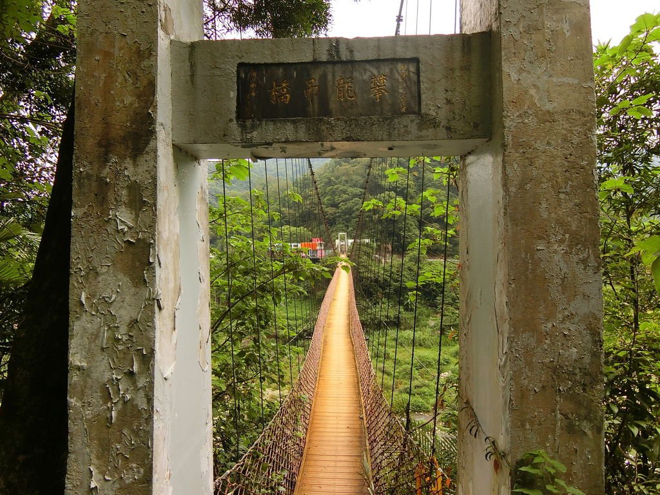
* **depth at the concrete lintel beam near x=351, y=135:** 2.36 meters
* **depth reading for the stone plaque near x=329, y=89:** 2.39 meters
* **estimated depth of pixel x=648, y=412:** 2.63 meters
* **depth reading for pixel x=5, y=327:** 3.11 meters
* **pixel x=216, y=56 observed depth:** 2.38 meters
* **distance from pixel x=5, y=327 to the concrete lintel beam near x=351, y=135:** 2.98 meters
